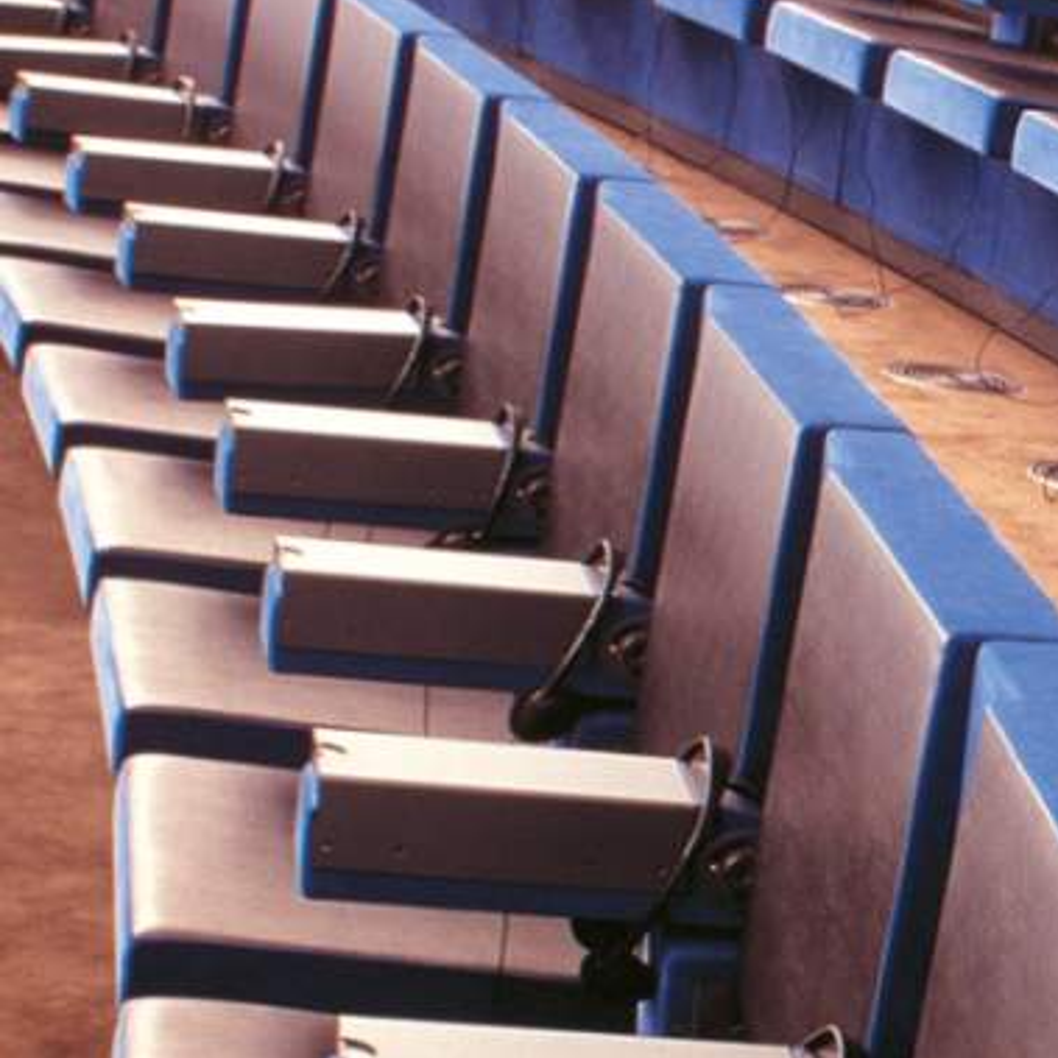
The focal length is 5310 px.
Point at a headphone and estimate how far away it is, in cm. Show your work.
Location: (559, 682)
Edges: (534, 743), (618, 551)
Span in pixels = sqrt((618 - 534)^2 + (743 - 551)^2) = 210 px
Actual span ≈ 17.7 cm
Depth = focal length * actual span / span in pixels = 5310 * 17.7 / 210 = 447.6 cm
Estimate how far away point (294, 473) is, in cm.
499.0
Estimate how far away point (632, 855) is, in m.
3.975
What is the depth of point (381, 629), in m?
4.480
